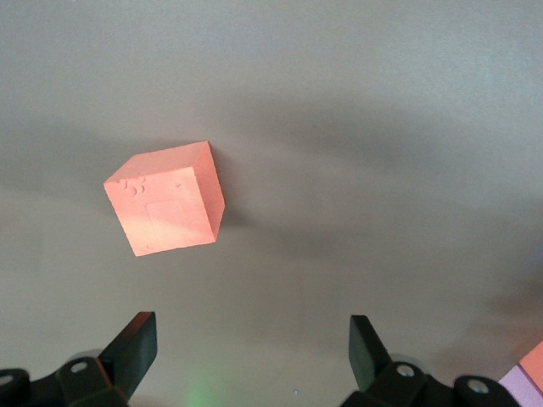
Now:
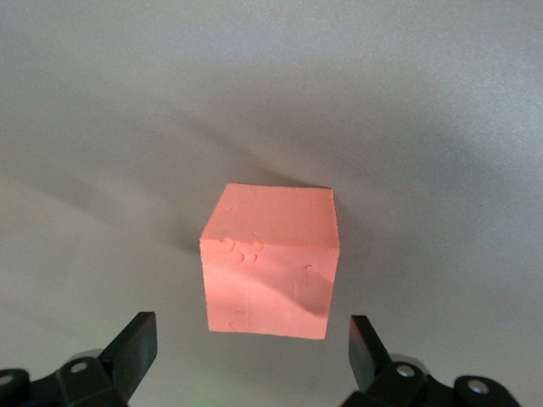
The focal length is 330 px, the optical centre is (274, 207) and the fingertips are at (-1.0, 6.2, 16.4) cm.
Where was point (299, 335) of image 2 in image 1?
[197, 243]
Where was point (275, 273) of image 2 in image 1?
[159, 197]
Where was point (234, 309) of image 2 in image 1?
[145, 233]
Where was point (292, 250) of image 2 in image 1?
[163, 175]
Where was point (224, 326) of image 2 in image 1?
[144, 249]
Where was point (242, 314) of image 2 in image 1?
[152, 236]
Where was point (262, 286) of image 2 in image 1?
[155, 209]
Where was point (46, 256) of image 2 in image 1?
[21, 250]
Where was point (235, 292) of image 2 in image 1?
[140, 220]
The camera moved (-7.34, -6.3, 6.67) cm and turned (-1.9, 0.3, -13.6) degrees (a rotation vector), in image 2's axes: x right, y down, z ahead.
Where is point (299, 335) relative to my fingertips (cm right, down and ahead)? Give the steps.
Same point in image 1: (197, 243)
Lens distortion: small
Corrected for the turn = (197, 243) rotated by (1.9, -0.3, 13.6) degrees = (190, 213)
Disparity in y = 213 − 335 = -122 px
Pixels from centre = 213 − 207 = 6 px
Depth = (focal length × move down − pixels from centre × move ahead) / disparity = (330 × (-6.3) − 6 × 6.67) / (-122) = (-2079 − 40.02) / (-122) = -2119.02 / (-122) = 17.4 cm
Right of the camera = (x − centre x) × depth / focal length = (299 − 274) × 17.4 / 330 = 1.3 cm
Down from the camera = (y − centre y) × depth / focal length = (335 − 207) × 17.4 / 330 = 6.7 cm
From the fingertips = (right, down, depth) − fingertips = (1.3, 6.7, 17.4) − (-1.0, 6.2, 16.4) = (2.3, 0.5, 1.0) cm
Would the fingertips close on that exact spot? maybe
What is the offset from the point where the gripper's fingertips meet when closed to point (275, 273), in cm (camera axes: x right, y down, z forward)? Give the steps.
Same point in image 1: (159, 197)
Lens distortion: small
Corrected for the turn = (159, 197) rotated by (1.9, -0.3, 13.6) degrees = (164, 159)
Disparity in y = 159 − 273 = -114 px
Pixels from centre = 159 − 207 = -48 px
Depth = (focal length × move down − pixels from centre × move ahead) / disparity = (330 × (-6.3) − (-48) × 6.67) / (-114) = (-2079 − (-320.16)) / (-114) = -1758.84 / (-114) = 15.4 cm
Right of the camera = (x − centre x) × depth / focal length = (275 − 274) × 15.4 / 330 = 0.0 cm
Down from the camera = (y − centre y) × depth / focal length = (273 − 207) × 15.4 / 330 = 3.1 cm
From the fingertips = (right, down, depth) − fingertips = (0.0, 3.1, 15.4) − (-1.0, 6.2, 16.4) = (1.0, -3.1, -1.0) cm
Would the fingertips close on that exact spot? no
